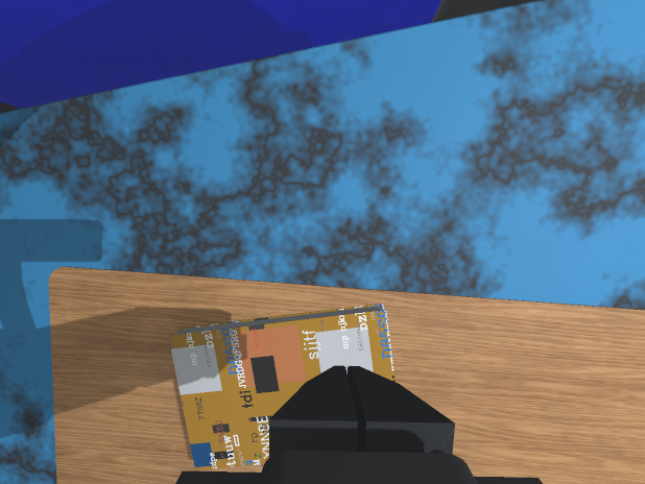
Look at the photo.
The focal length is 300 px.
(1) Distance of the spot at (502, 81) from the lens in centimeters? A rough figure will do. Spell it out.
Solution: Twenty-three centimetres
(2) Distance of the book at (265, 373) from the lens in centimeters? A rough figure will do. Spell it out.
Solution: Twenty-four centimetres
(3) Distance of the spot at (334, 329) from the lens in centimeters? A rough figure will do. Spell it out.
Solution: Twenty-three centimetres
(4) Distance of the spot at (121, 315) from the lens in centimeters? A rough figure will do. Spell it out.
Solution: Twenty-six centimetres
